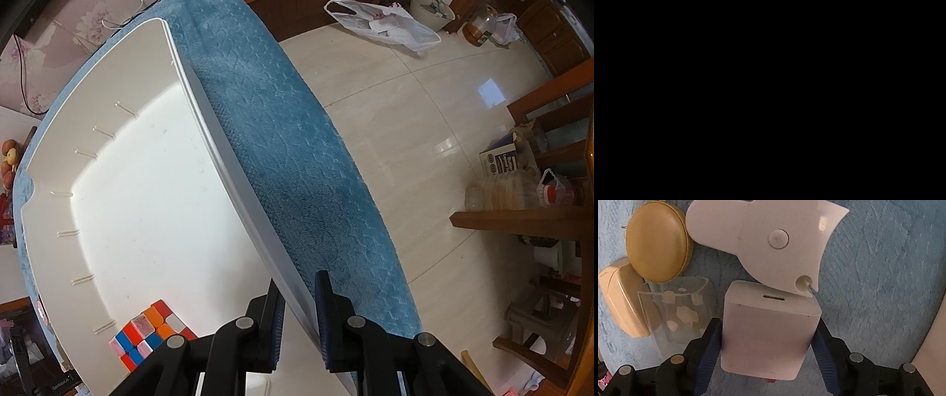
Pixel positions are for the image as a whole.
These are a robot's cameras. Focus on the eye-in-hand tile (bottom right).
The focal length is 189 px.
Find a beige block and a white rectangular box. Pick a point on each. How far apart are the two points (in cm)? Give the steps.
Beige block: at (621, 298), depth ~ 11.1 cm
White rectangular box: at (769, 329), depth ~ 9.8 cm
Offset in the image plane ~ 11.1 cm
Depth offset = 11.1 - 9.8 = 1.3 cm
Distance = sqrt(offset in the image plane**2 + depth offset**2) = sqrt(11.1**2 + 1.3**2) = 11.2 cm
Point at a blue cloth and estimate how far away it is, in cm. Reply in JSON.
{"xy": [881, 259], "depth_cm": 11.1}
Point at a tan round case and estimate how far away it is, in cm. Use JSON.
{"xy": [657, 243], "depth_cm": 10.4}
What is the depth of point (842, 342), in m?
0.084
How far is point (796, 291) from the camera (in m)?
0.102
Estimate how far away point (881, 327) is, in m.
0.127
